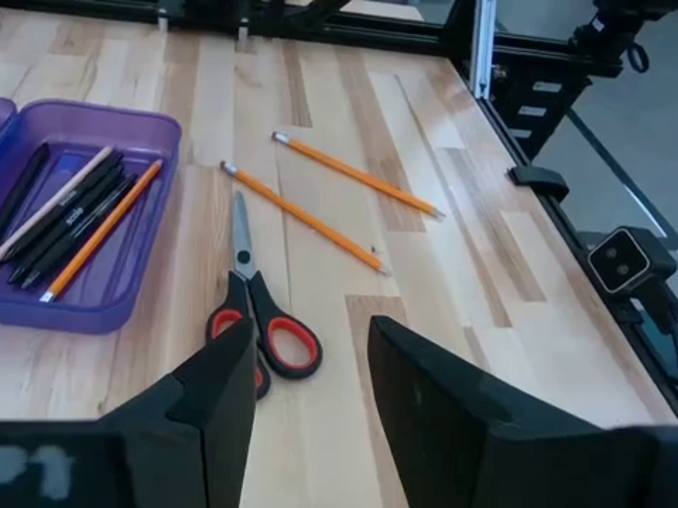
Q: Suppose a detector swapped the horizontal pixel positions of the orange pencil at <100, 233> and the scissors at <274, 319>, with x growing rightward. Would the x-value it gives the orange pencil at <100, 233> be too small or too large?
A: Too large.
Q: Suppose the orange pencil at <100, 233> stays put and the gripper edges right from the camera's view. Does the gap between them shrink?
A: No.
